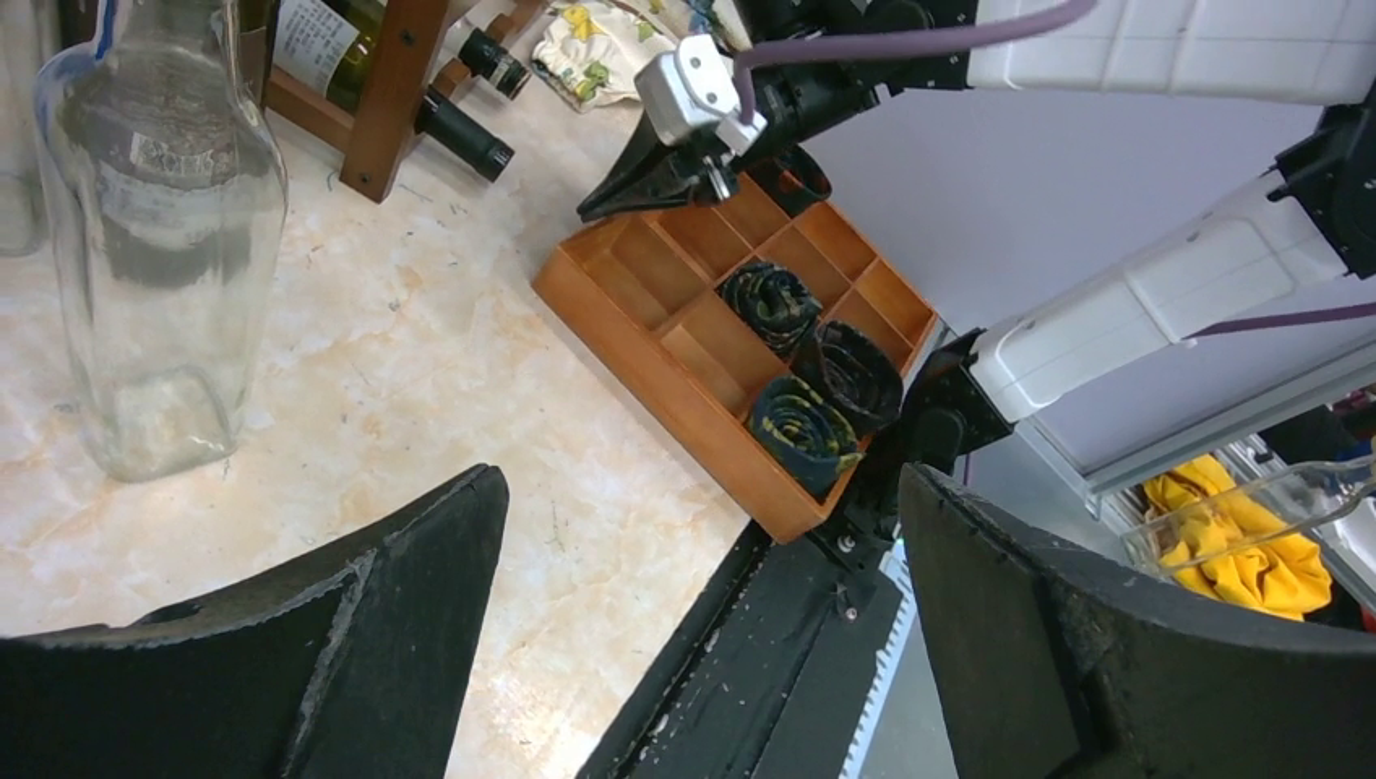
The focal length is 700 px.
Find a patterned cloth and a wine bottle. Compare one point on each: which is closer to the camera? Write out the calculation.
Patterned cloth: at (805, 434), depth: about 49.3 cm
Wine bottle: at (326, 39), depth: about 43.4 cm
Depths: 43.4 < 49.3
Closer to the camera: wine bottle
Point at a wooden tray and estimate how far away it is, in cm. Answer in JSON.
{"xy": [628, 279], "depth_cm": 55.2}
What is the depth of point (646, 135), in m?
0.441
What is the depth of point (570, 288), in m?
0.483
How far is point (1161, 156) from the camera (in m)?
0.653
